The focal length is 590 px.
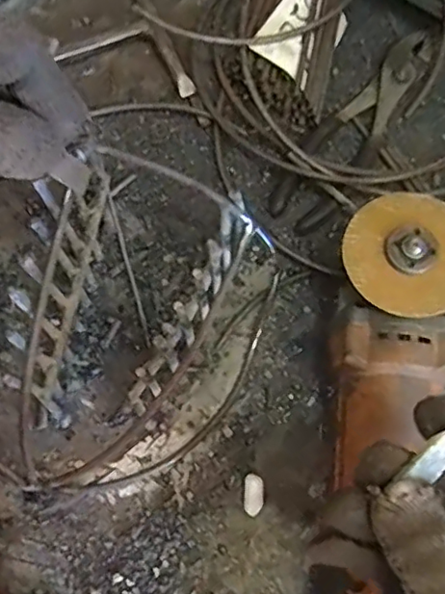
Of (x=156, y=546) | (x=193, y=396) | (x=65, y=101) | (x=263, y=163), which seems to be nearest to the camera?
(x=65, y=101)

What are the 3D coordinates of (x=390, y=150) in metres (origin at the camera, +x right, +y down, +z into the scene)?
(0.127, -0.110, 0.453)

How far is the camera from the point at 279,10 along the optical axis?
454 mm

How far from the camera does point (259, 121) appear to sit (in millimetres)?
469

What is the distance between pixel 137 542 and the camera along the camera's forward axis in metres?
0.357

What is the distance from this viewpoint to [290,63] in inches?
17.62

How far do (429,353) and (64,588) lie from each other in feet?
0.839

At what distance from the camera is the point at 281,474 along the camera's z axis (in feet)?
1.244

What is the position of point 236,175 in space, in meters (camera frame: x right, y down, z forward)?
(0.010, -0.091, 0.450)

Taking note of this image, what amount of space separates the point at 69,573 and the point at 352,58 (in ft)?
1.412

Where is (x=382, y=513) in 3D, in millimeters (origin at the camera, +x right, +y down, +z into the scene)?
(60, 81, 219)

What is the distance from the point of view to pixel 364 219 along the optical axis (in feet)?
1.140

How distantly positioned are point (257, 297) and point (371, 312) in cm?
9.5

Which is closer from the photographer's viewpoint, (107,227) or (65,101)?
(65,101)

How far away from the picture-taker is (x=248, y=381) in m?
0.399

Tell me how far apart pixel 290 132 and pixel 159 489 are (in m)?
0.284

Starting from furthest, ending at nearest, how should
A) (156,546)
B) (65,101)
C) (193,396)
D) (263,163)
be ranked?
(263,163), (193,396), (156,546), (65,101)

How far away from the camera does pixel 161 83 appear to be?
475 millimetres

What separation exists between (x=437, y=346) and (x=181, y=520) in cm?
18.8

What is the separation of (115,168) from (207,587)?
0.965ft

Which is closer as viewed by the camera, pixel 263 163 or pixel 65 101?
pixel 65 101

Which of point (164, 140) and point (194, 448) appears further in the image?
point (164, 140)

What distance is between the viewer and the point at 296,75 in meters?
0.447
